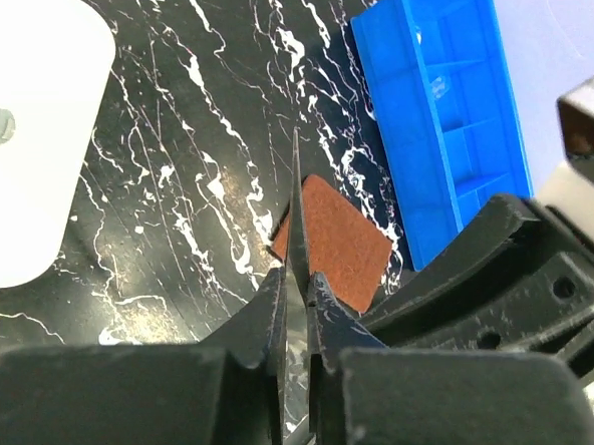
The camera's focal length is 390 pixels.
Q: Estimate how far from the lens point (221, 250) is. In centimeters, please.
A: 37.0 centimeters
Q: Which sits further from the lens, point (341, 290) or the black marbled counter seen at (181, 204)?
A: point (341, 290)
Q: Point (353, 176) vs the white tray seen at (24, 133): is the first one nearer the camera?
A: no
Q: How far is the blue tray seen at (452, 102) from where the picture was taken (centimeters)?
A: 58.5 centimeters
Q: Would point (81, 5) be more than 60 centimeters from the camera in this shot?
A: no
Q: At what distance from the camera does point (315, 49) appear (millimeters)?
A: 452 millimeters
